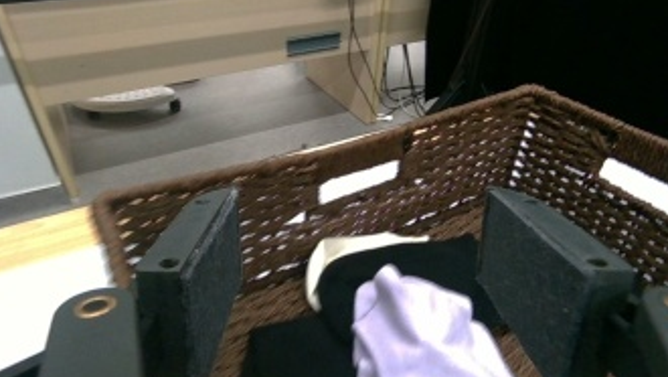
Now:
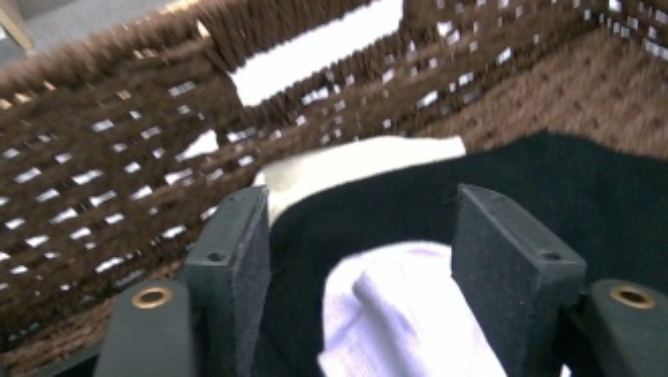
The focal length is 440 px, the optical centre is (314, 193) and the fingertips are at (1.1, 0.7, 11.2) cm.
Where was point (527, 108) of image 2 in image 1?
[466, 230]
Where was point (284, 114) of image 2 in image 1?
[338, 211]
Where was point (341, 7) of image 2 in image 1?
[371, 162]
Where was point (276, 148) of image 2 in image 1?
[331, 228]
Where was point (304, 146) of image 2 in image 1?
[344, 232]
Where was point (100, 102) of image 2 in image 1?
[266, 186]
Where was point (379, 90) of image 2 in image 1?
[384, 207]
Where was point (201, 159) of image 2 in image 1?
[295, 225]
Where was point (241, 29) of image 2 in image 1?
[329, 165]
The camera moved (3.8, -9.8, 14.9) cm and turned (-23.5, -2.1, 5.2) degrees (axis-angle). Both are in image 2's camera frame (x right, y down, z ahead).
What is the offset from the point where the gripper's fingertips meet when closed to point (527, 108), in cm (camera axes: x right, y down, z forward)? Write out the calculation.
In image 1: (466, 230)
Lens distortion: small
With the camera's turn undone = (466, 230) rotated by (23.5, 2.1, -5.2) degrees = (488, 27)
Disparity in y = 27 - 108 = -81 px
Pixels from centre = 27 - 193 = -166 px
Depth = (focal length * move down - pixels from centre * move ahead) / disparity = (440 * (-9.8) - (-166) * 14.9) / (-81) = (-4312 - (-2473.4)) / (-81) = -1838.6 / (-81) = 22.7 cm
Right of the camera = (x - centre x) * depth / focal length = (527 - 314) * 22.7 / 440 = 11.0 cm
Down from the camera = (y - centre y) * depth / focal length = (108 - 193) * 22.7 / 440 = -4.4 cm
Offset = (right, down, depth) - fingertips = (11.0, -4.4, 22.7) - (1.1, 0.7, 11.2) = (9.9, -5.1, 11.5) cm
Would the fingertips close on that exact spot? no
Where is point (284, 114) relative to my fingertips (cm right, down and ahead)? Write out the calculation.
In image 1: (338, 211)
Lens distortion: small
With the camera's turn undone = (338, 211) rotated by (23.5, 2.1, -5.2) degrees = (350, 19)
Disparity in y = 19 - 114 = -95 px
Pixels from centre = 19 - 193 = -174 px
Depth = (focal length * move down - pixels from centre * move ahead) / disparity = (440 * (-9.8) - (-174) * 14.9) / (-95) = (-4312 - (-2592.6)) / (-95) = -1719.4 / (-95) = 18.1 cm
Right of the camera = (x - centre x) * depth / focal length = (284 - 314) * 18.1 / 440 = -1.2 cm
Down from the camera = (y - centre y) * depth / focal length = (114 - 193) * 18.1 / 440 = -3.2 cm
Offset = (right, down, depth) - fingertips = (-1.2, -3.2, 18.1) - (1.1, 0.7, 11.2) = (-2.3, -3.9, 6.9) cm
Would the fingertips close on that exact spot? no
